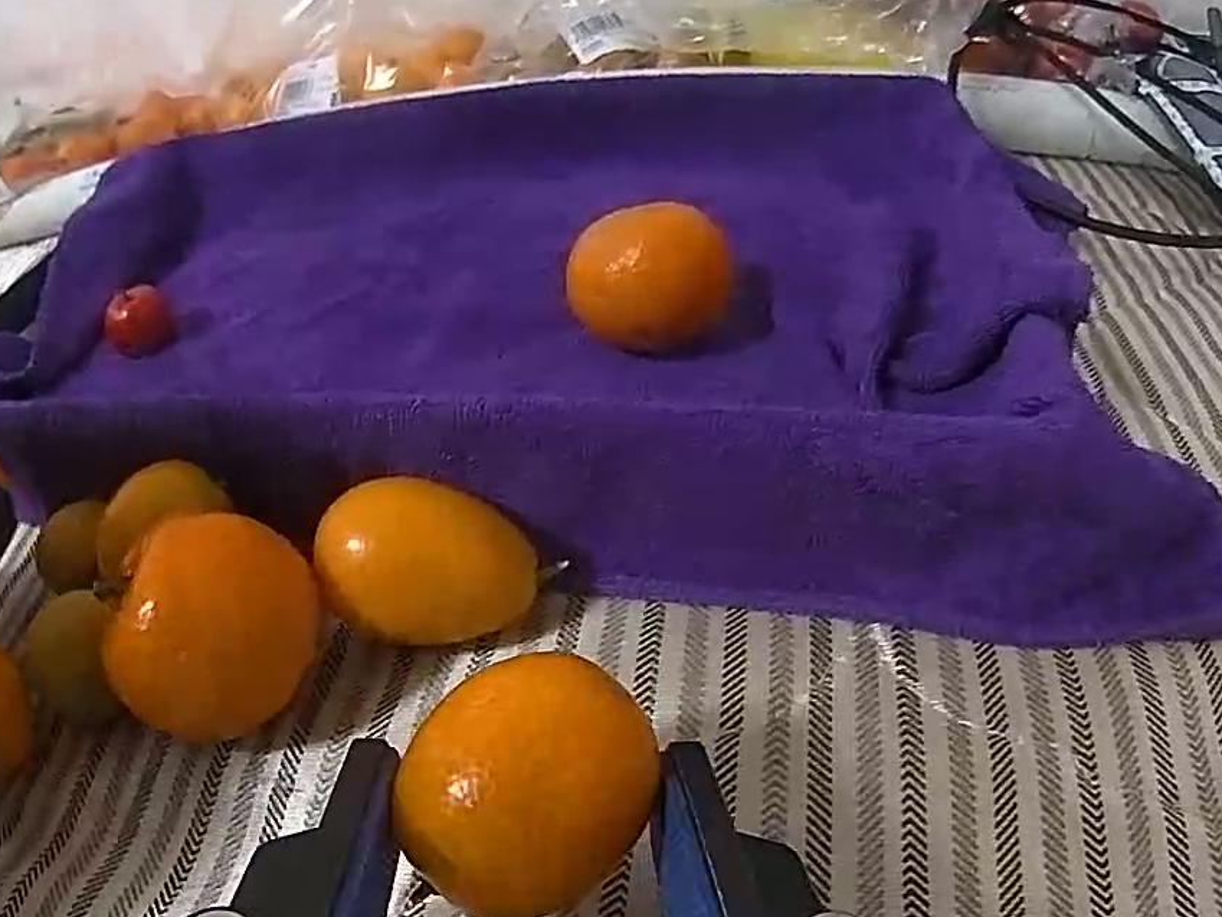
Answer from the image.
How much is the width of the smaller orange in m? Reply in plain English. Best guess: 0.034m.
Estimate depth: the smaller orange. I need it in m. Reply in plain English. About 0.100m from the camera.
how far between the smaller orange at (524, 786) and the striped bedcover at (1156, 857)
I need it in m. Reply in plain English. The distance is about 0.105m.
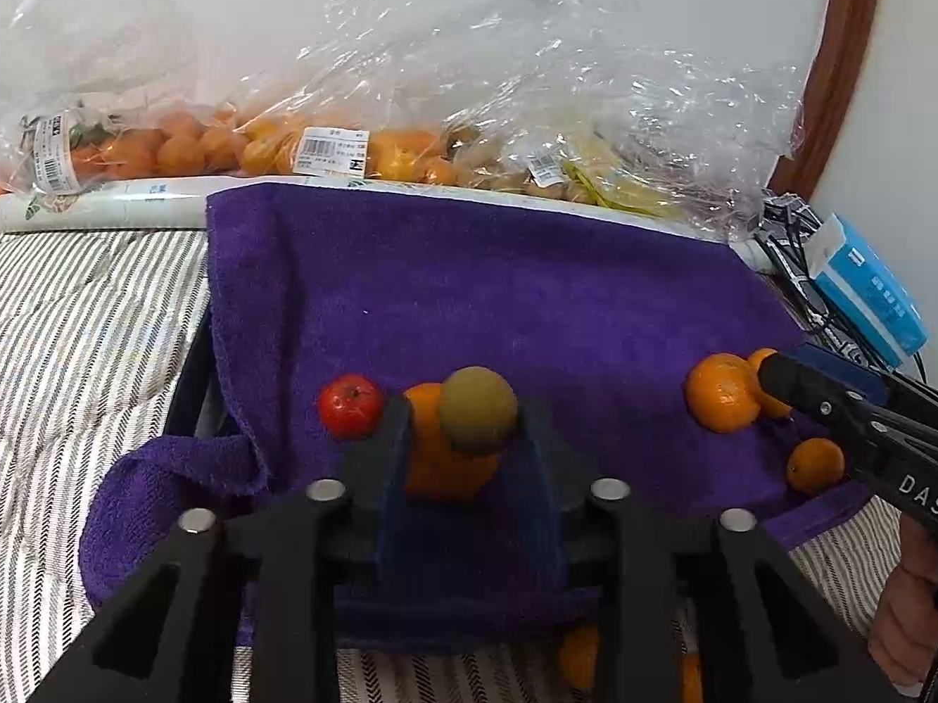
How much is the width of the brown kiwi in m? Reply in plain English. Best guess: 0.021m.
Estimate depth: the brown kiwi. I need it in m. Reply in plain English. About 0.111m from the camera.
how far between the brown kiwi at (477, 408) and the purple towel at (473, 288)
I need it in m. Reply in plain English. The distance is about 0.128m.
